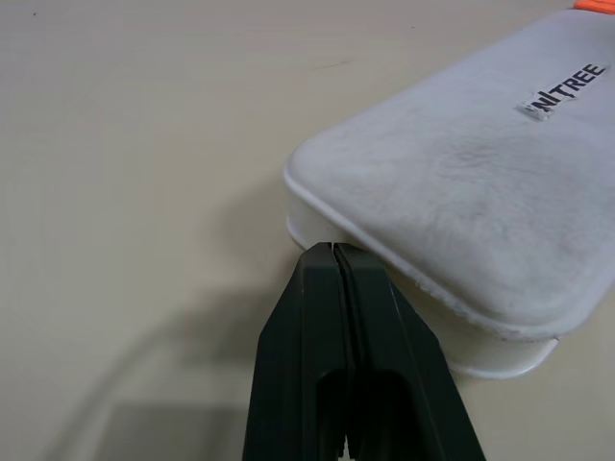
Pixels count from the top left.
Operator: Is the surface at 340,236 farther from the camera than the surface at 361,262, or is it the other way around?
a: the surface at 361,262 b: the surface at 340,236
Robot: b
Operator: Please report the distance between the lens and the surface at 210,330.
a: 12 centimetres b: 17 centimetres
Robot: a
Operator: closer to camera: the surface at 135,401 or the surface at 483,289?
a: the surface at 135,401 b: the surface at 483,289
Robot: b
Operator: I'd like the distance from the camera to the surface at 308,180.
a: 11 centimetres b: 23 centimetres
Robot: a
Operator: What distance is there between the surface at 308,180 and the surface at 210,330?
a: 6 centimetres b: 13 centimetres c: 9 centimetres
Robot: a
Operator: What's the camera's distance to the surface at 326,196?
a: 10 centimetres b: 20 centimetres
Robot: a
